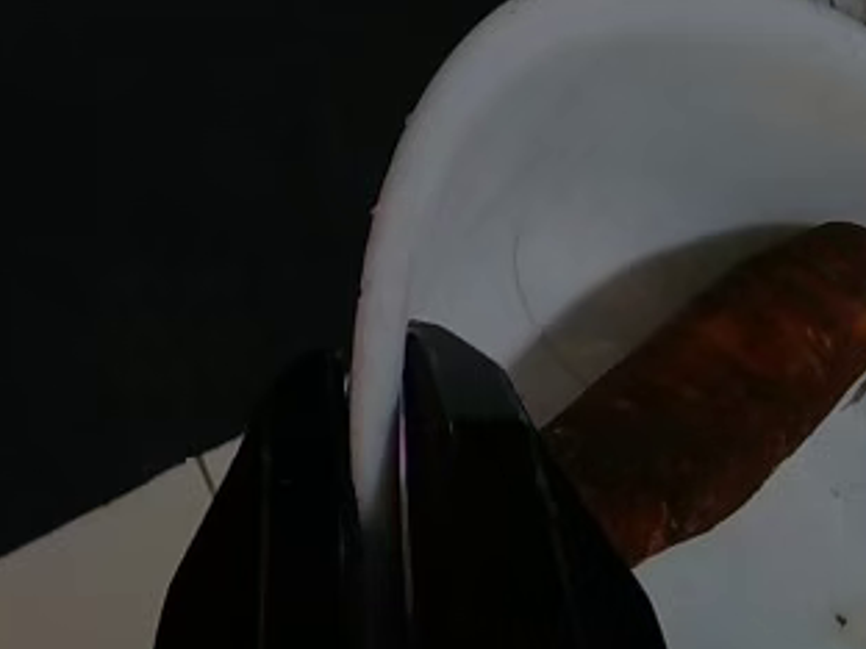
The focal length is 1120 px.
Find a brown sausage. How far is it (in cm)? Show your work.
Location: (684, 428)
Edge pixels: (683, 312), (796, 446)
Apparent size = √((796 − 683)² + (446 − 312)²) = 175 px
Real size ≈ 2.1 cm
Distance = focal length × real size / apparent size = 1120 × 2.1 / 175 = 13.4 cm
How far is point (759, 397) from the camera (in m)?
0.136
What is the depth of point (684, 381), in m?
0.136
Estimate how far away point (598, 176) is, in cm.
15.1
